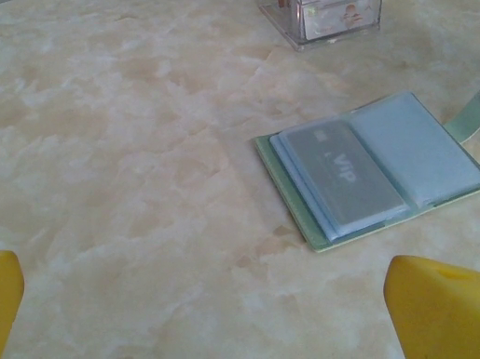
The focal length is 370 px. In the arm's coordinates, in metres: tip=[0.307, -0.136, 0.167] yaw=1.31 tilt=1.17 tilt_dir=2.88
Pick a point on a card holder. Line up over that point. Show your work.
Card holder: pixel (430, 154)
Going straight down, the gripper lands: below the picture
Offset right in the picture ≈ 0.179 m
Offset up in the picture ≈ 0.143 m
Picture right, in the arm's axes = (cos(yaw), sin(yaw)) = (cos(1.31), sin(1.31)) = (0.258, 0.966)
Picture up, in the arm's axes = (-sin(yaw), cos(yaw)) = (-0.966, 0.258)
Move = offset right × picture right + offset up × picture up = 0.179 × (0.258, 0.966) + 0.143 × (-0.966, 0.258) = (-0.092, 0.210) m
New position = tip + move = (0.307, -0.136) + (-0.092, 0.210) = (0.215, 0.074) m
Distance to move = √((-0.092)² + 0.210²) = 0.229 m
Lined up to begin with (within 0.02 m)? 0.229 ≥ 0.02, so no
